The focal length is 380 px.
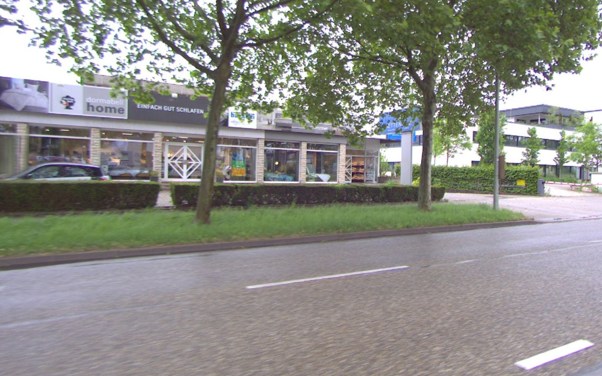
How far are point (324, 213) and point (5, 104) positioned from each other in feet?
55.1

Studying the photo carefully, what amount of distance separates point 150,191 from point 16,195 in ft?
12.1

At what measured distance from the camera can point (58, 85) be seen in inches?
759

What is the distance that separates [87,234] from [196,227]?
2.15 meters

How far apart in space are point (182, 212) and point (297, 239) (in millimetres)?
3787

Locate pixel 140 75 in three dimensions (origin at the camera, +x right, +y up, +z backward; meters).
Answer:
(-5.30, 3.60, -12.89)

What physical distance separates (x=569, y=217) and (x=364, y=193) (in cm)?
824

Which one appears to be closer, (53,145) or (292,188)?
(292,188)

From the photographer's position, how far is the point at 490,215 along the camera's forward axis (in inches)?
509

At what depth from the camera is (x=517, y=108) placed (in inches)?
2150

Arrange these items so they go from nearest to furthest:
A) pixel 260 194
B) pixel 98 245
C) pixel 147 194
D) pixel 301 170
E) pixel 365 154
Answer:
pixel 98 245
pixel 147 194
pixel 260 194
pixel 301 170
pixel 365 154

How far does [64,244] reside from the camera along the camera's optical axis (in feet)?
25.1

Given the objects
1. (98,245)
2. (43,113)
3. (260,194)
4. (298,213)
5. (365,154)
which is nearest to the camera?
(98,245)

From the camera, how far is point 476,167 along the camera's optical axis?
29.5 m

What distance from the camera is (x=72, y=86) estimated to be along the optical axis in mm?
19490

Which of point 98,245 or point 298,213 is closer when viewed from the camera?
point 98,245

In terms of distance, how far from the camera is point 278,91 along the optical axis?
15927 millimetres

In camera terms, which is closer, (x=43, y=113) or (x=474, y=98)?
(x=474, y=98)

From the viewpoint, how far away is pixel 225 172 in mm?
24312

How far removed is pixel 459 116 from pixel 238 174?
1682cm

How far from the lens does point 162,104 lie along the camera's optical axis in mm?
21313

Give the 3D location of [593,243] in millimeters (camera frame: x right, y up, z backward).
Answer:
(6654, -1219, -8314)

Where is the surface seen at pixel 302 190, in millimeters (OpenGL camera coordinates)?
(85, -94, -16200)
